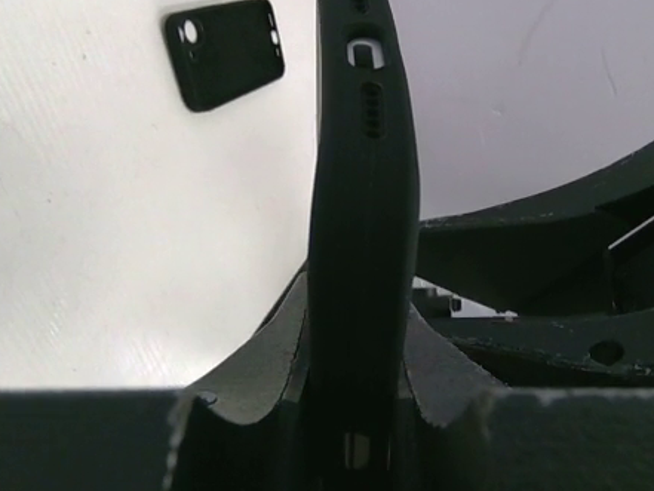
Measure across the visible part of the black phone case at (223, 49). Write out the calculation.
True size ~ 7.4 cm
Endpoints: (215, 6), (234, 99)
Size in pixels = sqrt((234 - 215)**2 + (99 - 6)**2) = 95 px
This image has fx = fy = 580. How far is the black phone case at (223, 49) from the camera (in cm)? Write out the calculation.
Depth = focal length * true size / size in pixels = 580 * 7.4 / 95 = 45.2 cm
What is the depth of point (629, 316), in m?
0.173
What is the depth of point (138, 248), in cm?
38.6
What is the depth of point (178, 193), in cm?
42.7
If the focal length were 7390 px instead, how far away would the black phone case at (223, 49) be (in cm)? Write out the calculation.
Depth = focal length * true size / size in pixels = 7390 * 7.4 / 95 = 575.6 cm
